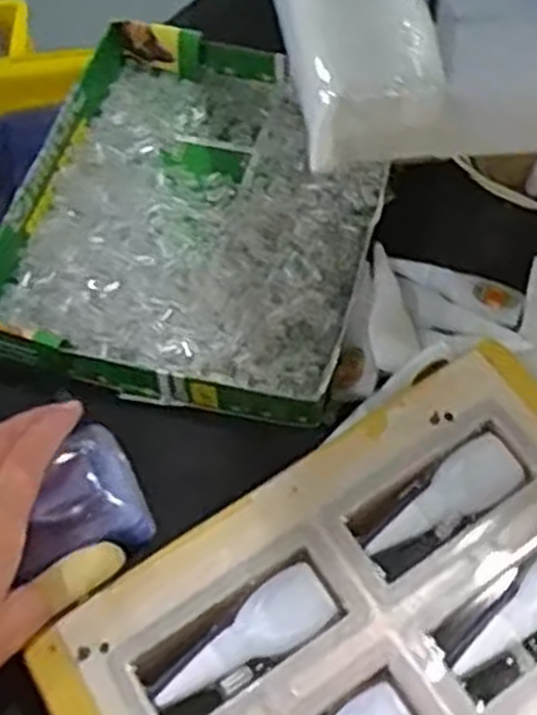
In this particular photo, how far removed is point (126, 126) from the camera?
0.599 meters

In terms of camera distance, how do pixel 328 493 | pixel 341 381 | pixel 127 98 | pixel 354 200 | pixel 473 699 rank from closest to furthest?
pixel 473 699 < pixel 328 493 < pixel 341 381 < pixel 354 200 < pixel 127 98

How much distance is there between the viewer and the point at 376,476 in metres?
0.445

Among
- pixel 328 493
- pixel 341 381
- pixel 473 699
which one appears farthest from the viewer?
pixel 341 381

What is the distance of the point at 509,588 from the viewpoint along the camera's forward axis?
0.421 m

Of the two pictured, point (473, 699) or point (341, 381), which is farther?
point (341, 381)

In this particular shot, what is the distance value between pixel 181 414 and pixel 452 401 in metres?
0.151

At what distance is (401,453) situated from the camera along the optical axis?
1.475ft

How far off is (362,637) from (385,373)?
0.140m

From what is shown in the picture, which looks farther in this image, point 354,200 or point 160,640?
point 354,200

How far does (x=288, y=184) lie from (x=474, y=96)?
0.179 meters

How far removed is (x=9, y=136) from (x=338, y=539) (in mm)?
639

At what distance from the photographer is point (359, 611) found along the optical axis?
0.415 m

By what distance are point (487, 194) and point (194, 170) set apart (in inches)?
7.44

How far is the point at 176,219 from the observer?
56.3cm

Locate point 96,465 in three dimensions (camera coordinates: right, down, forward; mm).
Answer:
(-84, 51, 448)

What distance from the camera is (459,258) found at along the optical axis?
536 millimetres

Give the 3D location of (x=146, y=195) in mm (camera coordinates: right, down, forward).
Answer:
(-77, -104, 567)

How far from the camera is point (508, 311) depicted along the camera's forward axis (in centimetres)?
51.9

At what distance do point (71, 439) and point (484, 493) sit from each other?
0.201 m

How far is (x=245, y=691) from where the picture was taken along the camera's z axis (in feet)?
1.317

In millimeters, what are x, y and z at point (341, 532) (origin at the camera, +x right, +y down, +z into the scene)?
(34, 81, 435)

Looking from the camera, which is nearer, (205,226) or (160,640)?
(160,640)
